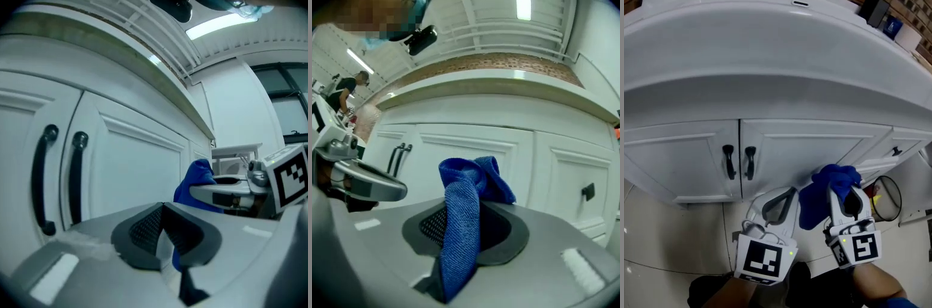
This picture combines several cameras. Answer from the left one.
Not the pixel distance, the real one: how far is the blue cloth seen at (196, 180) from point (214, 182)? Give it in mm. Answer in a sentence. A straight line from the blue cloth seen at (196, 180) to point (214, 182) would be 30 mm long.
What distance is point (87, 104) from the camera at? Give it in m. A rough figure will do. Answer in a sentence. Point (87, 104) sits 0.10 m from the camera.
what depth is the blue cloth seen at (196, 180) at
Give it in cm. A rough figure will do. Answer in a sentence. The distance between the lens and the blue cloth seen at (196, 180) is 14 cm.
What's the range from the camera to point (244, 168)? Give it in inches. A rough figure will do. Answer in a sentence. From the viewpoint of this photo, point (244, 168) is 23 in away.
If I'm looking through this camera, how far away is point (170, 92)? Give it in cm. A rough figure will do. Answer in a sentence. Seen from the camera, point (170, 92) lies at a depth of 21 cm.
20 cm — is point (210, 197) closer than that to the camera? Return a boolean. true
